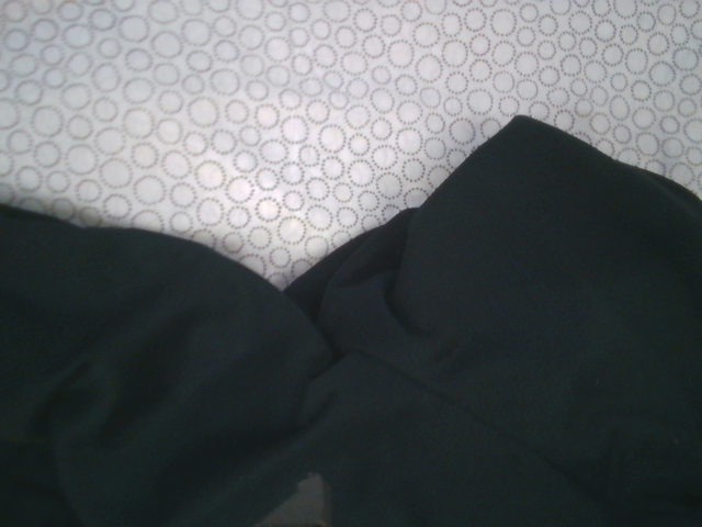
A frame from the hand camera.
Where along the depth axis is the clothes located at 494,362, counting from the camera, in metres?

Around 0.328 metres

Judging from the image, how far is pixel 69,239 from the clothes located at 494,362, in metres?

Around 0.219 metres

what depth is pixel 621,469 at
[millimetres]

Around 332 millimetres

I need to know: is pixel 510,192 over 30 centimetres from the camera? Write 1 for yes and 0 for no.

1

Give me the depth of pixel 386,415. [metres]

Around 0.321 metres

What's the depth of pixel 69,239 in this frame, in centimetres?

Around 33.5 centimetres

